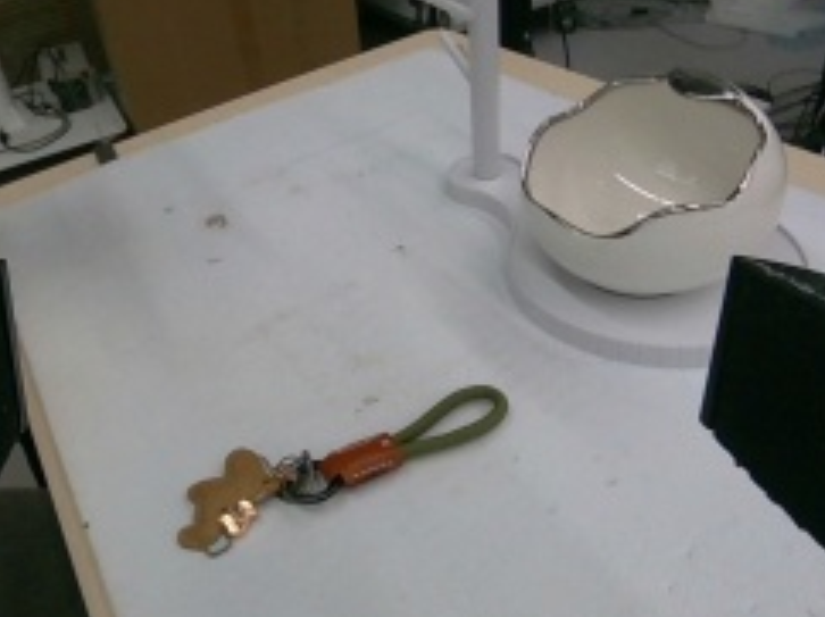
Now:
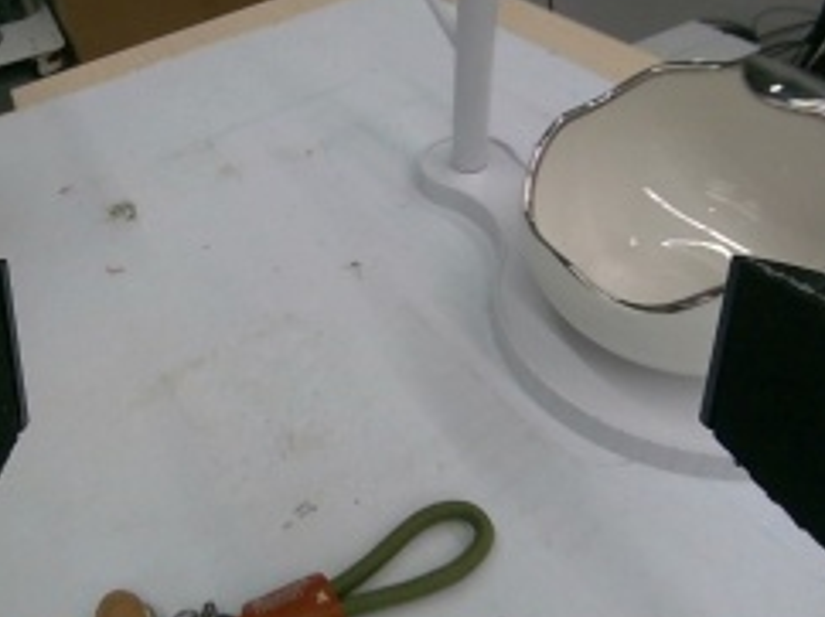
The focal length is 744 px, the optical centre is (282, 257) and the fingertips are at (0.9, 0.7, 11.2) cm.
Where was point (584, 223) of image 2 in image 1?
[573, 201]
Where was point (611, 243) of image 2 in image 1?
[592, 211]
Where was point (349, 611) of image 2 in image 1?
[405, 454]
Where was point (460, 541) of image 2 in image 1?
[483, 410]
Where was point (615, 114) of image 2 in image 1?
[587, 119]
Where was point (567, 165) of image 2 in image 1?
[554, 157]
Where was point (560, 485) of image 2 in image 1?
[558, 377]
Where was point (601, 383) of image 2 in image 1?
[588, 309]
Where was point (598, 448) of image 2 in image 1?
[586, 353]
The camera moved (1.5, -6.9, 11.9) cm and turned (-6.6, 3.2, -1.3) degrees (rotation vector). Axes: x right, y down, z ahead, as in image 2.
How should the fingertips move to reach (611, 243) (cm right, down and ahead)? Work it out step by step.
Match in image 1: (592, 211)
Lens distortion: small
Corrected for the turn = (592, 211) rotated by (6.6, -3.2, 1.3) degrees = (550, 132)
Shift in y = 132 − 243 = -111 px
Pixels from centre = 132 − 257 = -125 px
Depth = (focal length × move down − pixels from centre × move ahead) ÷ shift = (744 × (-6.9) − (-125) × 11.9) ÷ (-111) = (-5133.6 − (-1487.5)) ÷ (-111) = -3646.1 ÷ (-111) = 32.8 cm
Right of the camera = (x − centre x) × depth ÷ focal length = (611 − 282) × 32.8 ÷ 744 = 14.5 cm
Down from the camera = (y − centre y) × depth ÷ focal length = (243 − 257) × 32.8 ÷ 744 = -0.6 cm
From the fingertips = (right, down, depth) − fingertips = (14.5, -0.6, 32.8) − (0.9, 0.7, 11.2) = (13.6, -1.3, 21.6) cm
Between the fingers? no
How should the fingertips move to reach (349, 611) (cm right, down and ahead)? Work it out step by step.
Match in image 1: (405, 454)
Lens distortion: small
Corrected for the turn = (405, 454) rotated by (6.6, -3.2, 1.3) degrees = (357, 366)
Shift in y = 366 − 611 = -245 px
Pixels from centre = 366 − 257 = 109 px
Depth = (focal length × move down − pixels from centre × move ahead) ÷ shift = (744 × (-6.9) − 109 × 11.9) ÷ (-245) = (-5133.6 − 1297.1) ÷ (-245) = -6430.7 ÷ (-245) = 26.2 cm
Right of the camera = (x − centre x) × depth ÷ focal length = (349 − 282) × 26.2 ÷ 744 = 2.4 cm
Down from the camera = (y − centre y) × depth ÷ focal length = (611 − 257) × 26.2 ÷ 744 = 12.5 cm
From the fingertips = (right, down, depth) − fingertips = (2.4, 12.5, 26.2) − (0.9, 0.7, 11.2) = (1.5, 11.8, 15.0) cm
Between the fingers? no
